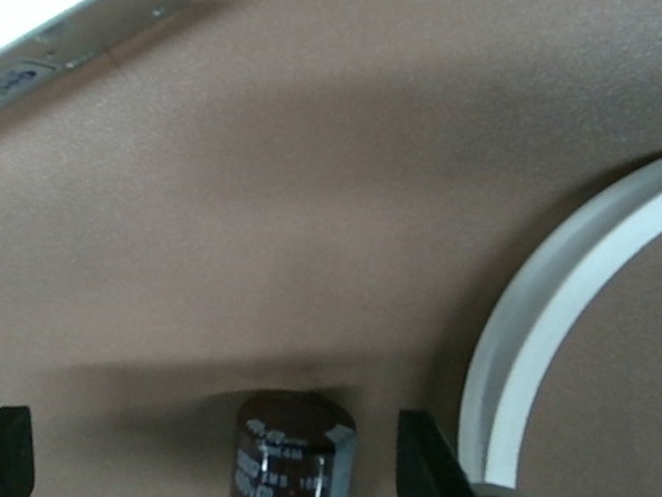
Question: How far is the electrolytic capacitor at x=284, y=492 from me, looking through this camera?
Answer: ~14.4 cm

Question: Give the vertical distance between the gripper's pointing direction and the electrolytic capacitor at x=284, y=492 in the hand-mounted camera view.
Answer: Down: 0.2 cm

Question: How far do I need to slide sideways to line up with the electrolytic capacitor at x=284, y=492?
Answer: Right: 1.8 cm

